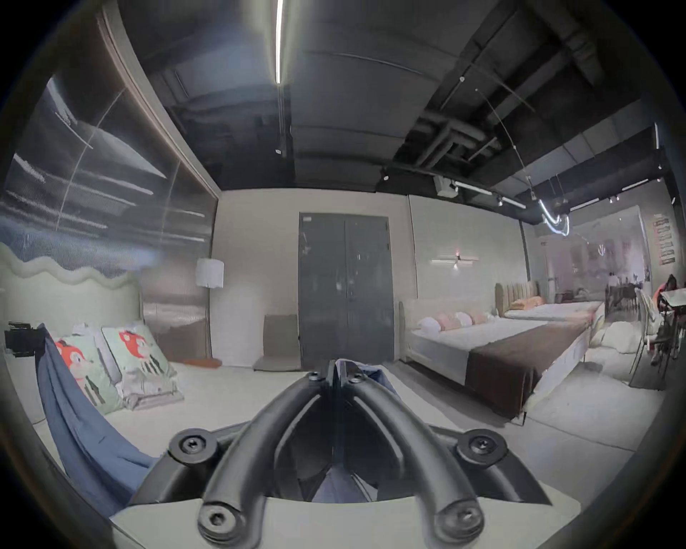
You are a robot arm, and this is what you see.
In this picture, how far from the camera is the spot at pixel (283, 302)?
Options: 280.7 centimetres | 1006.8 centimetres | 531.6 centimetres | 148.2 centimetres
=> 280.7 centimetres
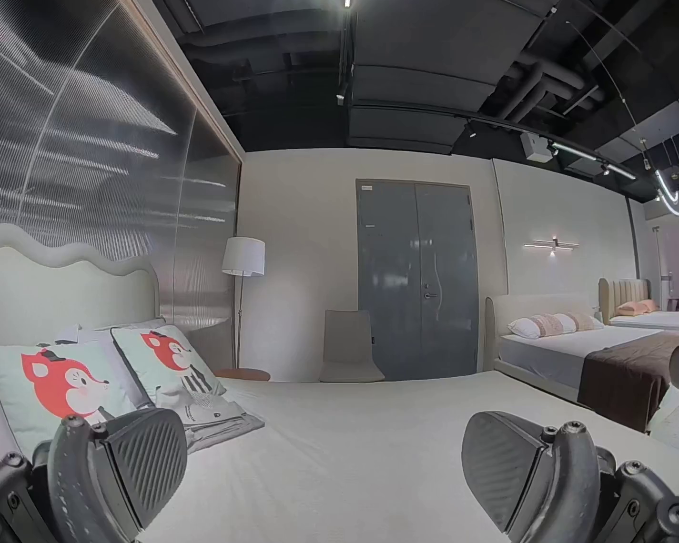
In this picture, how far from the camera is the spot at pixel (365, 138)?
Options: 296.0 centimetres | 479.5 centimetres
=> 296.0 centimetres
